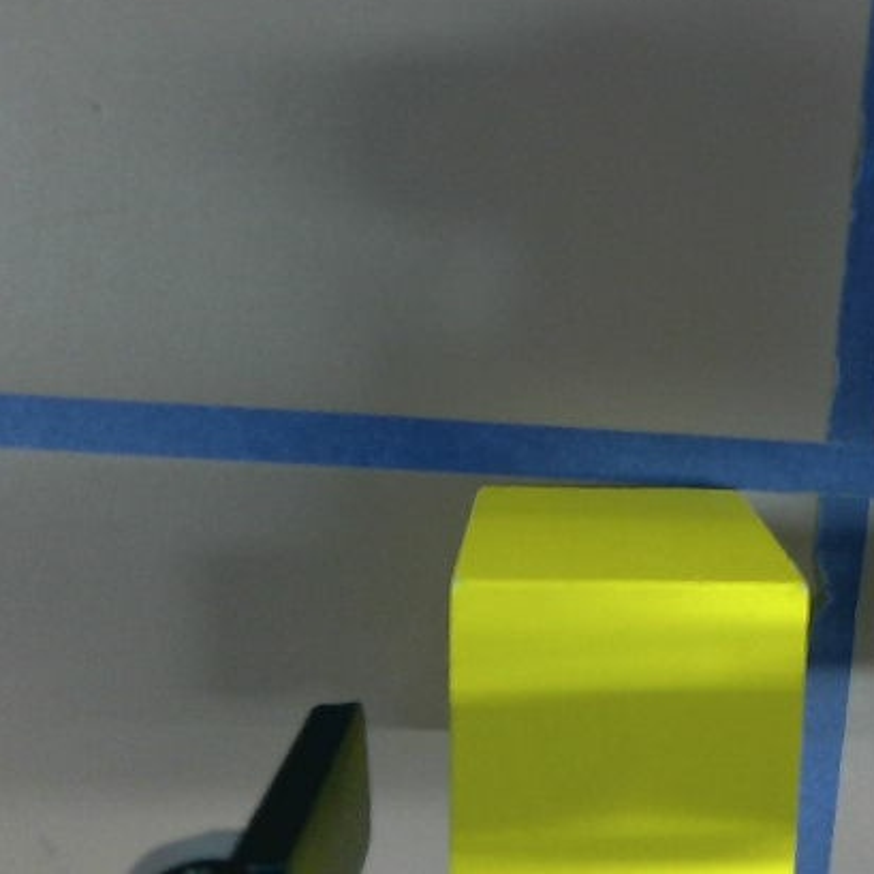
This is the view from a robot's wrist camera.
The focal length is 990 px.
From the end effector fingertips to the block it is 1.5 inches.
